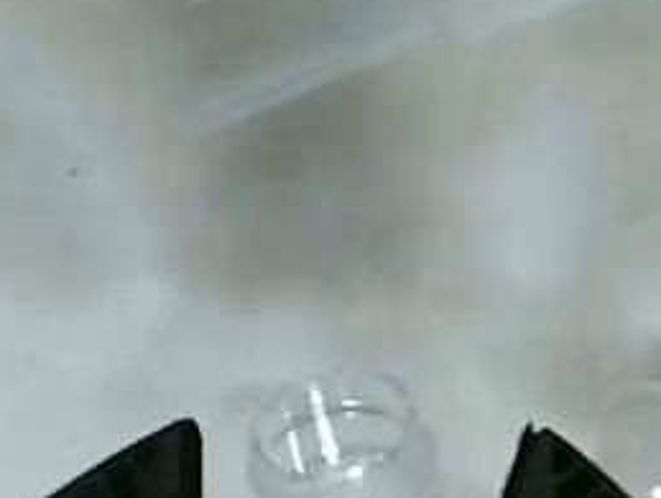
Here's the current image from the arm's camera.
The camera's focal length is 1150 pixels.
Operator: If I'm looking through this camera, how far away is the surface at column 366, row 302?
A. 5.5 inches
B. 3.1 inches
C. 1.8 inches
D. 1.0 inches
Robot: A
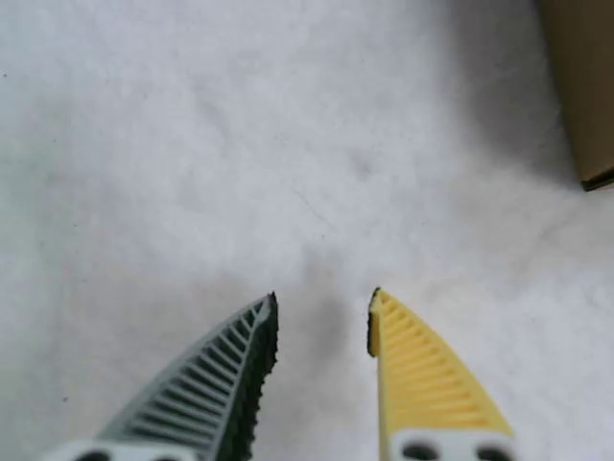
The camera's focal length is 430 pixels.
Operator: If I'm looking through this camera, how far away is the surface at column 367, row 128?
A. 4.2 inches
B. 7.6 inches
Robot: B
